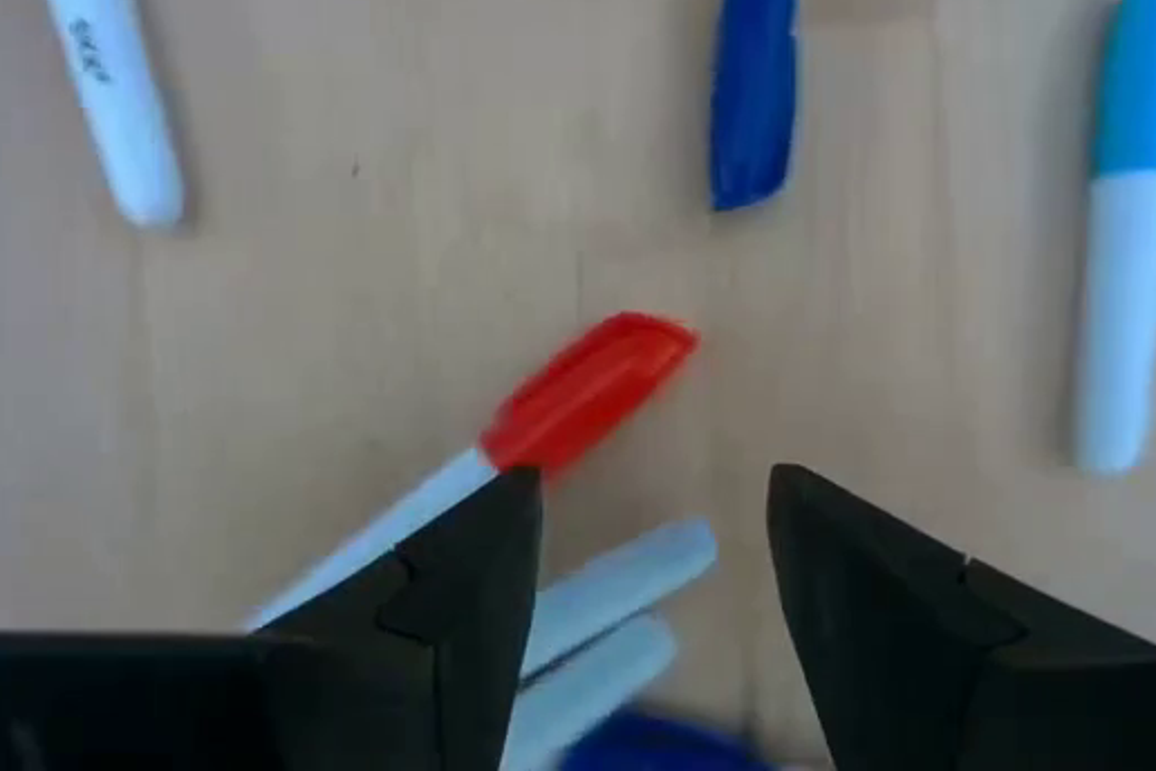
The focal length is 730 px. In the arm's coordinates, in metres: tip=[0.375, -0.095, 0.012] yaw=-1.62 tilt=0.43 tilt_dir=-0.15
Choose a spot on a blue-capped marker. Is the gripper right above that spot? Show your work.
Blue-capped marker: pixel (1145, 97)
Going straight down, the gripper lands at: (646, 493)
Gap right in the picture ≈ 0.085 m
Gap up in the picture ≈ 0.067 m
Picture right, in the arm's axes = (cos(yaw), sin(yaw)) = (cos(-1.62), sin(-1.62)) = (-0.049, -0.999)
Picture up, in the arm's axes = (-sin(yaw), cos(yaw)) = (0.999, -0.049)
Move = gap right × picture right + gap up × picture up = 0.085 × (-0.049, -0.999) + 0.067 × (0.999, -0.049) = (0.063, -0.088) m
New position = tip + move = (0.375, -0.095) + (0.063, -0.088) = (0.438, -0.183) m
Length of the move = √(0.063² + (-0.088)²) = 0.108 m
Lined up (within 0.02 m)? 0.108 ≥ 0.02, so no
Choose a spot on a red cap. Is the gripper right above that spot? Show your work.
Red cap: pixel (567, 409)
Going straight down, the gripper lands at: (646, 493)
Gap right in the picture ≈ -0.014 m
Gap up in the picture ≈ 0.014 m
Picture right, in the arm's axes = (cos(yaw), sin(yaw)) = (cos(-1.62), sin(-1.62)) = (-0.049, -0.999)
Picture up, in the arm's axes = (-sin(yaw), cos(yaw)) = (0.999, -0.049)
Move = gap right × picture right + gap up × picture up = -0.014 × (-0.049, -0.999) + 0.014 × (0.999, -0.049) = (0.015, 0.013) m
New position = tip + move = (0.375, -0.095) + (0.015, 0.013) = (0.390, -0.082) m
Length of the move = √(0.015² + 0.013²) = 0.01985 m
Lined up (within 0.02 m)? 0.01985 < 0.02, so yes
